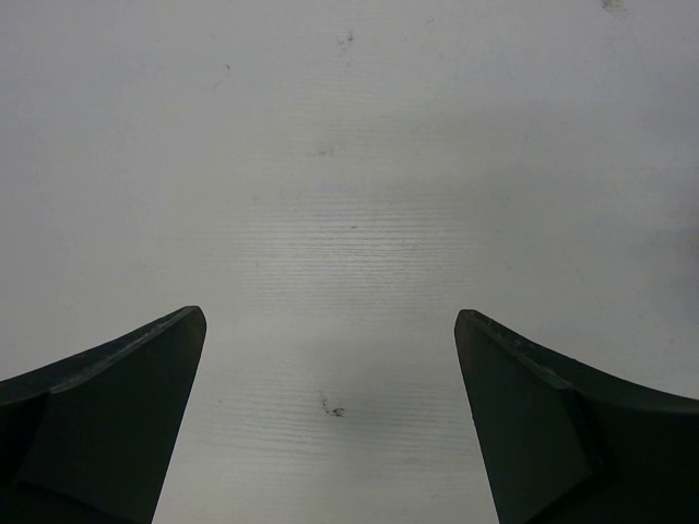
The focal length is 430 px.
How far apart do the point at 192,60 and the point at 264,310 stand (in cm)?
19.9

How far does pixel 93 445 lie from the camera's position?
0.084 meters

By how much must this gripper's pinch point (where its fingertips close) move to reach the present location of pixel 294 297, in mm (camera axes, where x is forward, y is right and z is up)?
(154, -30, -3)

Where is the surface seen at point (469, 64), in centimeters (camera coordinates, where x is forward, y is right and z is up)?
(31.0, 9.1, 15.0)

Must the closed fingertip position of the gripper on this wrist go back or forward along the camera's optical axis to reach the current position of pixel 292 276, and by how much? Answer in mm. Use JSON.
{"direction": "forward", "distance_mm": 155}

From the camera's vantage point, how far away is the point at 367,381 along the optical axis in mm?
295

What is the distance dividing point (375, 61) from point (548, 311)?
0.718 feet

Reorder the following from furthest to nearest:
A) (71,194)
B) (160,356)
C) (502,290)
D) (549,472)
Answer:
1. (71,194)
2. (502,290)
3. (160,356)
4. (549,472)

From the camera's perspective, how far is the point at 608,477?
0.217ft

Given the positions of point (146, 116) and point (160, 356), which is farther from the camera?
point (146, 116)

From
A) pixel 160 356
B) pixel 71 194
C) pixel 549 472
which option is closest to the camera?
pixel 549 472

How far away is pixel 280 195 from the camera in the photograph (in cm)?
31.0

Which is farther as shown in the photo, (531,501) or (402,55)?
(402,55)

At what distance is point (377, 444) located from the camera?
0.291 m

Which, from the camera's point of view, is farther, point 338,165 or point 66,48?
point 66,48

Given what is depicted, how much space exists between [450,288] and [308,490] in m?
0.170

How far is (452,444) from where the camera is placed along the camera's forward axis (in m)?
0.288

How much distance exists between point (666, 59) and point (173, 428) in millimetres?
385

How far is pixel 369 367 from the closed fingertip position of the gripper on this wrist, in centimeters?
15.7

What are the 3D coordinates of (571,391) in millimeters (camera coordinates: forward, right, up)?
(78, 42, -22)

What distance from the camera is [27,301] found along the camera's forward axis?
1.037 feet

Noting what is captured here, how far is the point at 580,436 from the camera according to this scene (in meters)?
0.073

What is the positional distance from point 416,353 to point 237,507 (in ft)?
0.539

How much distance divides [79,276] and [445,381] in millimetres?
277

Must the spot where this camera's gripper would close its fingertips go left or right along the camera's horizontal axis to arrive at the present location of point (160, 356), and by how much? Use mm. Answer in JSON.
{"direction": "left", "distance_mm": 44}

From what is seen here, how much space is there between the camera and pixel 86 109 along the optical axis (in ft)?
1.071

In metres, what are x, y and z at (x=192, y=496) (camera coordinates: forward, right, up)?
(0.297, -0.107, -0.159)
